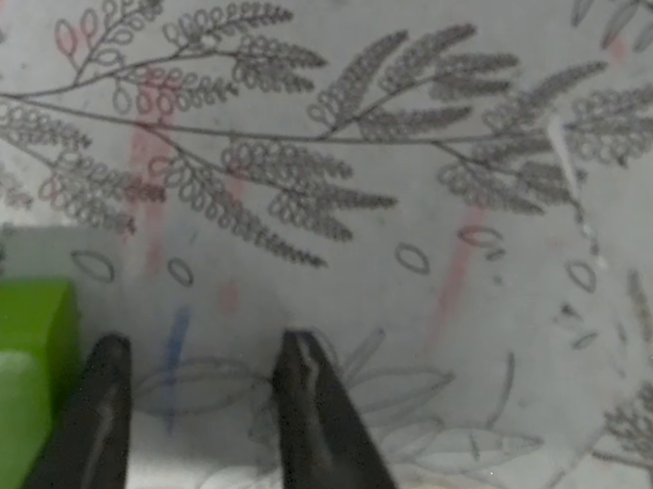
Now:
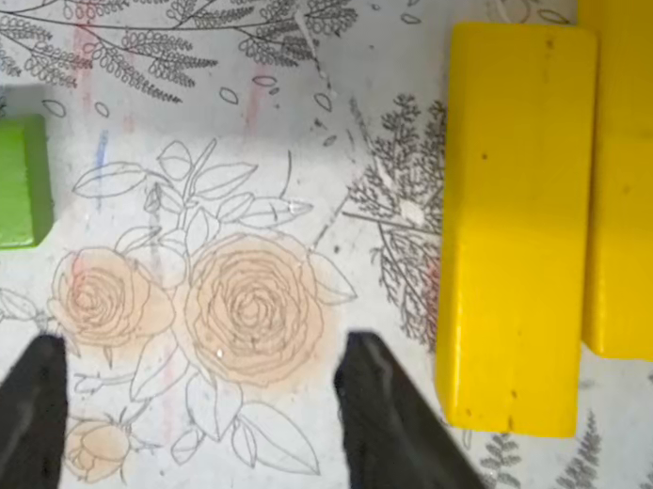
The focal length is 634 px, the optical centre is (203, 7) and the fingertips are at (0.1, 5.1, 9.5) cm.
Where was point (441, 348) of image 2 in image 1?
out of view
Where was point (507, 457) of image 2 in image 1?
out of view
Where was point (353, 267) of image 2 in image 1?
out of view
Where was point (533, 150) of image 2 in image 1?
out of view
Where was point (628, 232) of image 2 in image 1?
out of view
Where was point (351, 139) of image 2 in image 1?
[622, 339]
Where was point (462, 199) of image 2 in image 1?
out of view
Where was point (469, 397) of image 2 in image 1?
out of view
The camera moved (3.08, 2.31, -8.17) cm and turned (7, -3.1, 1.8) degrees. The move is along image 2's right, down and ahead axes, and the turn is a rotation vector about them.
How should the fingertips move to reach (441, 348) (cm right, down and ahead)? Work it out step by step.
In image 1: out of view, so can't triangulate
Depth: about 15.9 cm
Right of the camera: about 6.0 cm
Down from the camera: about 8.0 cm
From the fingertips = (right, down, depth) - fingertips = (6.0, 8.0, 15.9) - (0.1, 5.1, 9.5) = (5.9, 2.9, 6.4) cm
Between the fingers? no
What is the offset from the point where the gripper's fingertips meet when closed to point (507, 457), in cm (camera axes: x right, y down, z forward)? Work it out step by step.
In image 1: out of view, so can't triangulate
Depth: about 16.6 cm
Right of the camera: about 8.0 cm
Down from the camera: about 11.0 cm
From the fingertips = (right, down, depth) - fingertips = (8.0, 11.0, 16.6) - (0.1, 5.1, 9.5) = (7.9, 5.9, 7.1) cm
Between the fingers? no
